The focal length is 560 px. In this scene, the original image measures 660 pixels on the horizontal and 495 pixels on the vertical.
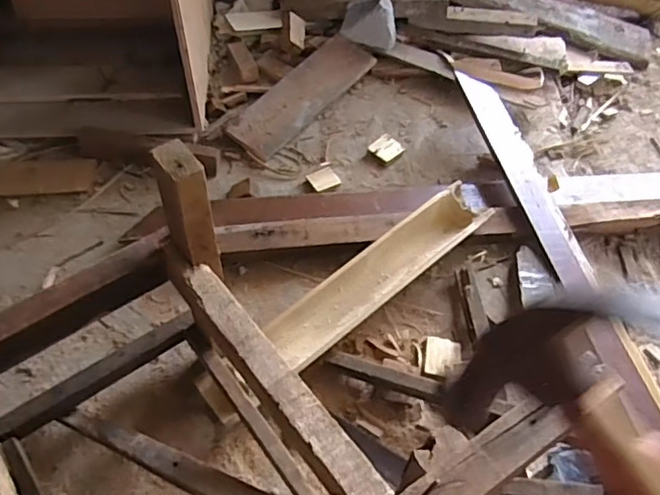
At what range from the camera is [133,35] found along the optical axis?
4.315ft

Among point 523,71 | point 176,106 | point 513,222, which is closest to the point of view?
point 513,222

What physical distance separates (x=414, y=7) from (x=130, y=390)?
1102 mm

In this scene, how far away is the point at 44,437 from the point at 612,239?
3.448 feet

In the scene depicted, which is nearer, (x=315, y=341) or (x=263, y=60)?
(x=315, y=341)

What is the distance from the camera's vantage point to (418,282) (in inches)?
40.19

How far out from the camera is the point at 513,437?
39.0 centimetres

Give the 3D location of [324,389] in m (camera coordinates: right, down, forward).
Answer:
(-0.009, 0.222, 0.873)

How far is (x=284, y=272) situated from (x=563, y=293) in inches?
19.00

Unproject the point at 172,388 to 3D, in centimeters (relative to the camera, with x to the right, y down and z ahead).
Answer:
(-24.0, 21.4, 84.7)

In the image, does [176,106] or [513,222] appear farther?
[176,106]

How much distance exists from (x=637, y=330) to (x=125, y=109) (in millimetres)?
1124

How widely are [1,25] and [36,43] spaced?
0.275 feet

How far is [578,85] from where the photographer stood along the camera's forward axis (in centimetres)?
139.7

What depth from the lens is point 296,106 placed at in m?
1.250

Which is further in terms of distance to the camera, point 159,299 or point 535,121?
point 535,121

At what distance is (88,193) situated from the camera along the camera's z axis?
1.111 metres

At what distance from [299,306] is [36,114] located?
2.485ft

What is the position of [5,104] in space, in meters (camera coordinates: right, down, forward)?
(-0.710, -0.312, 1.204)

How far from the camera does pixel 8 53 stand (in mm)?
1281

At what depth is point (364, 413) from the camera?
33.51 inches

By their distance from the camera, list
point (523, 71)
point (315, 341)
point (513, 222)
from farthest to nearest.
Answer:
point (523, 71) → point (513, 222) → point (315, 341)

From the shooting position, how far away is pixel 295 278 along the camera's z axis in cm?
100.2
